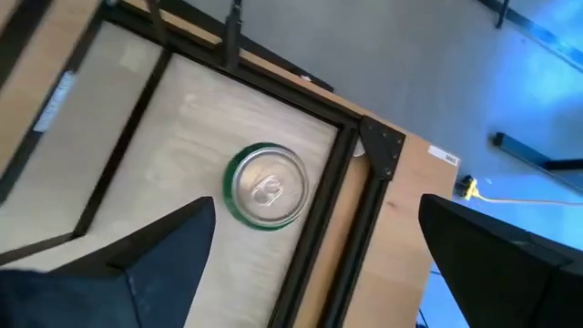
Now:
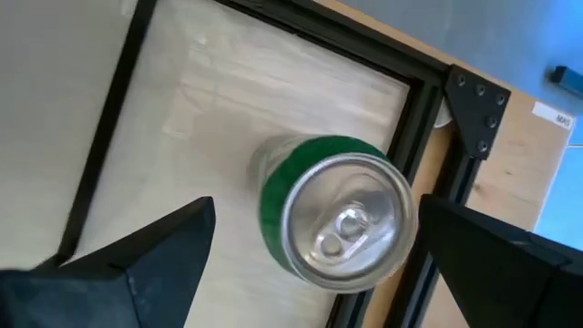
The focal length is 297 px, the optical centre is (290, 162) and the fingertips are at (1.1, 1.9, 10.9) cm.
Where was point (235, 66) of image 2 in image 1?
[217, 109]
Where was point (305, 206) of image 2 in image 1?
[246, 176]
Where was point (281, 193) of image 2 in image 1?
[234, 169]
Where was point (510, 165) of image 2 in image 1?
[414, 189]
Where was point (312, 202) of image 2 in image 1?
[250, 174]
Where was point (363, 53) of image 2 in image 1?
[305, 105]
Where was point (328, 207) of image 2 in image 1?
[259, 177]
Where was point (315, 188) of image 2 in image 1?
[252, 166]
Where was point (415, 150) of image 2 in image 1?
[340, 171]
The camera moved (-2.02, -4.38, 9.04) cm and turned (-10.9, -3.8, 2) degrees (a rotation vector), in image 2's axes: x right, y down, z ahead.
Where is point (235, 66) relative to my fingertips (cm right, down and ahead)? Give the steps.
Same point in image 1: (217, 109)
Lens distortion: small, but there's too little parallax to triangulate reliably
Depth: about 21.0 cm
Right of the camera = (x - centre x) * depth / focal length = (235 - 290) * 21.0 / 297 = -3.9 cm
Down from the camera = (y - centre y) * depth / focal length = (66 - 162) * 21.0 / 297 = -6.8 cm
Offset = (right, down, depth) - fingertips = (-3.9, -6.8, 21.0) - (1.1, 1.9, 10.9) = (-5.0, -8.7, 10.1) cm
Is that point where the fingertips would close? no
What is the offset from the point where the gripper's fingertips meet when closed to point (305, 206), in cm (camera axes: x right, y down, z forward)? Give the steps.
Same point in image 1: (246, 176)
Lens distortion: small
Without the rotation = (246, 176) rotated by (10.9, 3.8, -2) degrees = (265, 120)
Parallax in y = 120 - 206 = -86 px
Pixels from centre = 120 - 162 = -42 px
Depth = (focal length * move down - pixels from centre * move ahead) / parallax = (297 * (-4.38) - (-42) * 9.04) / (-86) = (-1300.86 - (-379.68)) / (-86) = -921.18 / (-86) = 10.7 cm
Right of the camera = (x - centre x) * depth / focal length = (305 - 290) * 10.7 / 297 = 0.5 cm
Down from the camera = (y - centre y) * depth / focal length = (206 - 162) * 10.7 / 297 = 1.6 cm
Offset = (right, down, depth) - fingertips = (0.5, 1.6, 10.7) - (1.1, 1.9, 10.9) = (-0.6, -0.3, -0.2) cm
Is that point where the fingertips would close? yes
